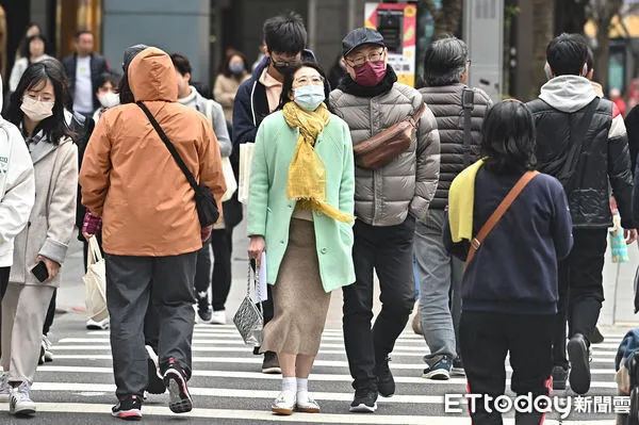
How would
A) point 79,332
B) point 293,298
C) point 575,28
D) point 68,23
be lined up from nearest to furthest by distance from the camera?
point 293,298
point 79,332
point 68,23
point 575,28

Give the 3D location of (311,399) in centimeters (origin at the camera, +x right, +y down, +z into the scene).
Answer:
(-4, 101, 1758)

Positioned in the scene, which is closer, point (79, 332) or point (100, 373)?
point (100, 373)

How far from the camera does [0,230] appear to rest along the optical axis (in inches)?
644

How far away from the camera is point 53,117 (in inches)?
693

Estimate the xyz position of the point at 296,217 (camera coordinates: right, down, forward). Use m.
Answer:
(-0.12, 0.03, 17.23)

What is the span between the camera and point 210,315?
2667 cm

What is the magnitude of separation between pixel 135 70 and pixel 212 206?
31.6 inches

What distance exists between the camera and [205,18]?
143 feet

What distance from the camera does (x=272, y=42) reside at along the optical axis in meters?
19.8

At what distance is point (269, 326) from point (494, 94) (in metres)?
17.3

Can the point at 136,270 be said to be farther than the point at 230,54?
No

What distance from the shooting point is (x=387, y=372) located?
18391 millimetres

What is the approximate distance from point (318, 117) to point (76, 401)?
220 cm

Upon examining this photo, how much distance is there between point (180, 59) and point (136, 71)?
22.1 feet

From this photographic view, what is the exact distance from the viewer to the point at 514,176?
1417 cm

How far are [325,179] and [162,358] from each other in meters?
1.28

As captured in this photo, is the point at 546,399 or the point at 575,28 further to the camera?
the point at 575,28

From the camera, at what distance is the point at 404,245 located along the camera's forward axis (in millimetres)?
17891

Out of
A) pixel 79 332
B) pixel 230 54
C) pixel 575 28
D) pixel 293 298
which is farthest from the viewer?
pixel 575 28

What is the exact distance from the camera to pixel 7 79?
1898 inches

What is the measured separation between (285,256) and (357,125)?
95 centimetres

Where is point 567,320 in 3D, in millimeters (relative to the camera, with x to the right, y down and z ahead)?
(1460, 634, 19219)
